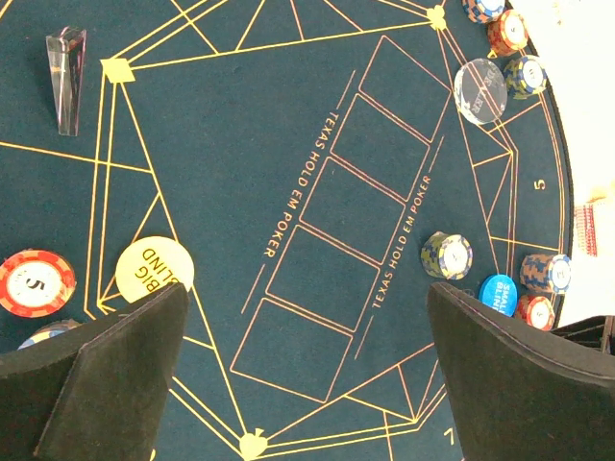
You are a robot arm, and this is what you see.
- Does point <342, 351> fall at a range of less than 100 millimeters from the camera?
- No
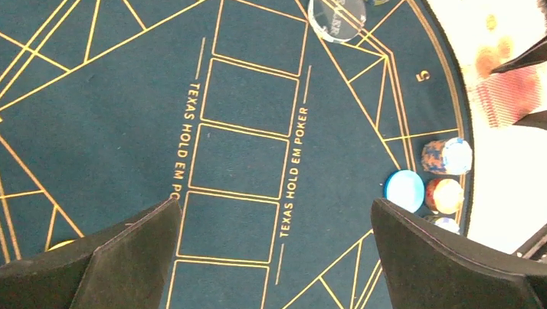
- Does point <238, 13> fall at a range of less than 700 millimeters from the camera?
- Yes
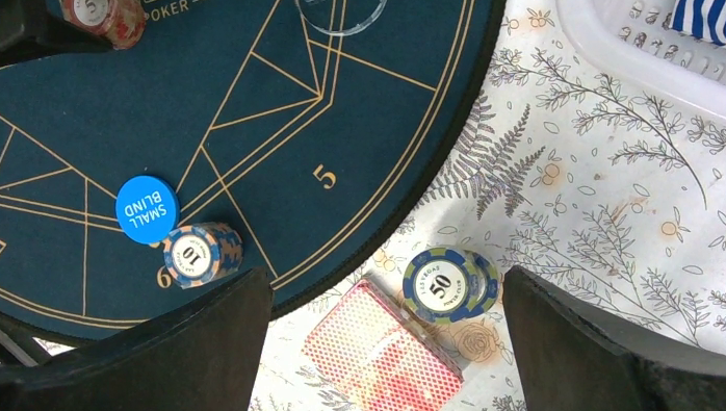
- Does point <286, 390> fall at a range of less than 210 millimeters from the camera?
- No
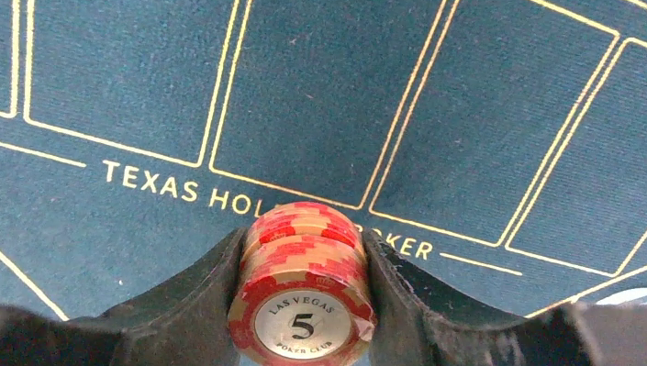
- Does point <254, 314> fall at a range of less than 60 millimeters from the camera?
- No
